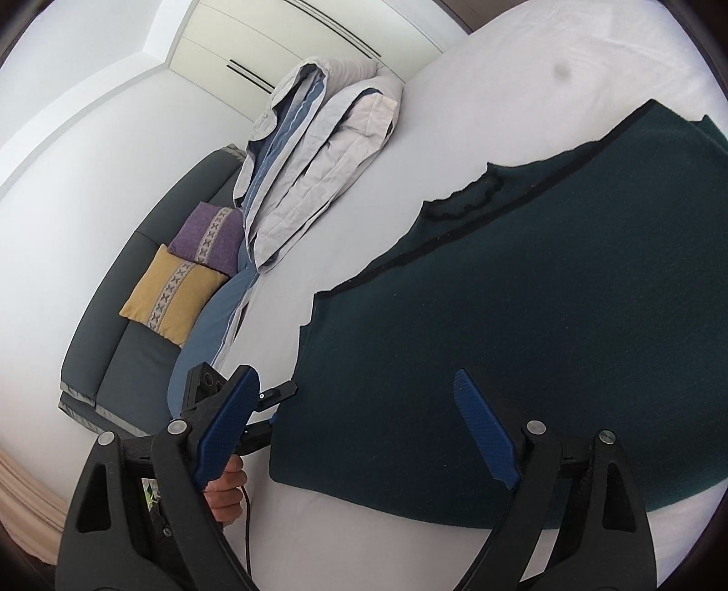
which is deeper the purple cushion at (208, 232) or the spot at (122, 363)
Answer: The purple cushion.
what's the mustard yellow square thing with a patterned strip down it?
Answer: a cushion
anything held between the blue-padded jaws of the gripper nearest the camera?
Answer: no, jaws look open and empty
How much is the distance from the yellow cushion at (174, 295) to the dark green knitted garment at (523, 295)?
Answer: Roughly 127.9 cm.
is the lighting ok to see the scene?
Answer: Yes, the room is evenly lit, though the dark fabric shows little detail.
